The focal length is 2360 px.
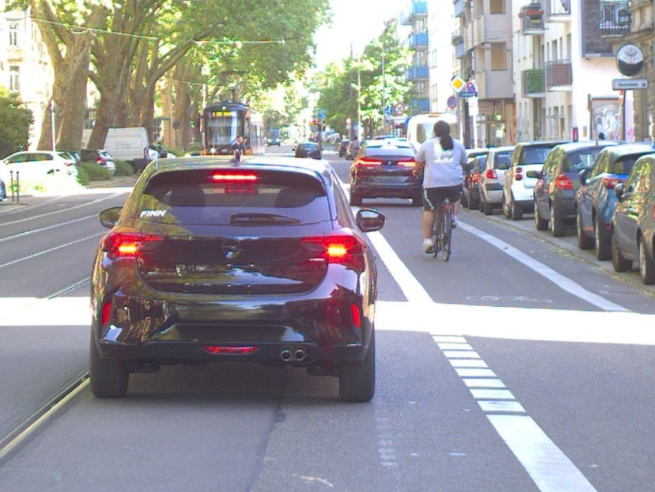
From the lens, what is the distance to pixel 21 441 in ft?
40.4

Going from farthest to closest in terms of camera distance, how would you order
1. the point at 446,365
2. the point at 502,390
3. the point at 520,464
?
the point at 446,365
the point at 502,390
the point at 520,464

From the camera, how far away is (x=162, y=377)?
44.5ft

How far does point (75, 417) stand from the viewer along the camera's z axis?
43.1 ft

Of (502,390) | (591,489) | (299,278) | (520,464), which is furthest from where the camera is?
(502,390)

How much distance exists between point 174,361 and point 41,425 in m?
0.86

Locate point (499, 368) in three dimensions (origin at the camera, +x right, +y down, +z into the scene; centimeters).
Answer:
(119, 85, 1645)

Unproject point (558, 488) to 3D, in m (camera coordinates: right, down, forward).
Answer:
(1.04, 1.09, 10.70)

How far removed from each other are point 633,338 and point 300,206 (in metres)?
6.44

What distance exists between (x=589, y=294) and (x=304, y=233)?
40.2 ft

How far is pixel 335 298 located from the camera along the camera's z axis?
13210mm

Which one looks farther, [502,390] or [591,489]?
[502,390]

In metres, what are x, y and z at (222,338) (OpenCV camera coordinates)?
(-0.59, 0.51, 13.21)

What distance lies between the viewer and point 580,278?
28.1 metres

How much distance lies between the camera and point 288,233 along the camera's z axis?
1331 cm

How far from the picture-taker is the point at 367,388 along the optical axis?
13.6 meters

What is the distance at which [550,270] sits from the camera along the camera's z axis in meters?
29.7

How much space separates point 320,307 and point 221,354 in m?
0.62

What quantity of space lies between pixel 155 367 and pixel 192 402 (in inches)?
14.2

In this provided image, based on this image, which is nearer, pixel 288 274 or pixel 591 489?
pixel 591 489

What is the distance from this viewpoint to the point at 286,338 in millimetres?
13209

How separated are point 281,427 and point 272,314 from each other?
2.49 feet
